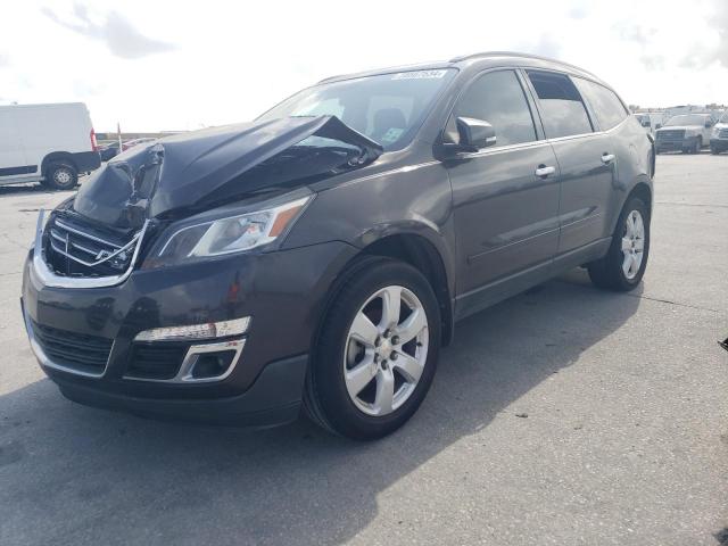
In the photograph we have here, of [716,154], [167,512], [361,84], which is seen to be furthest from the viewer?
[716,154]

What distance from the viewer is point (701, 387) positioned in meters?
3.18

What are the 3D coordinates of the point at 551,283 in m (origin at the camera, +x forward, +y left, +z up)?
(5.30, -1.62, -0.09)

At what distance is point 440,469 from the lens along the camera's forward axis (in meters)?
2.54

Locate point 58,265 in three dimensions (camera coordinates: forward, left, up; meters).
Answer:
(2.75, 1.37, 0.03)

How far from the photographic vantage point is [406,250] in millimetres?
2975

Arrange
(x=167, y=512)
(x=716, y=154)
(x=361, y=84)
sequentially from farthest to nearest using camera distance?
(x=716, y=154), (x=361, y=84), (x=167, y=512)

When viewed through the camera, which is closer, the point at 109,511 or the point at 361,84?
the point at 109,511

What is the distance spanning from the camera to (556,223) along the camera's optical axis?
12.8 ft

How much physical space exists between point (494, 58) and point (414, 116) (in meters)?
0.86

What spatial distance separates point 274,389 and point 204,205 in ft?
2.58

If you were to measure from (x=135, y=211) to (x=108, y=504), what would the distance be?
1183mm

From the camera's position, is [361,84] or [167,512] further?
[361,84]

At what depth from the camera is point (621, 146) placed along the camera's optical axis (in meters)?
4.62

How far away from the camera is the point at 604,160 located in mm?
4348

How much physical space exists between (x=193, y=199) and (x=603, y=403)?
219 centimetres

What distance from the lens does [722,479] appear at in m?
2.39

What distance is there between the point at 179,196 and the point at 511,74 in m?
2.29

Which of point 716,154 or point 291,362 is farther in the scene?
point 716,154

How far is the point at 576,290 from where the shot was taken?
5047 millimetres

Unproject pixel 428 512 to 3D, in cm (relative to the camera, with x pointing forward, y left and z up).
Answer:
(227, -24, -89)

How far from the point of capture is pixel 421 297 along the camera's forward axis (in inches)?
113

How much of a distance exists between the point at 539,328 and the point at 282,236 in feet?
7.96
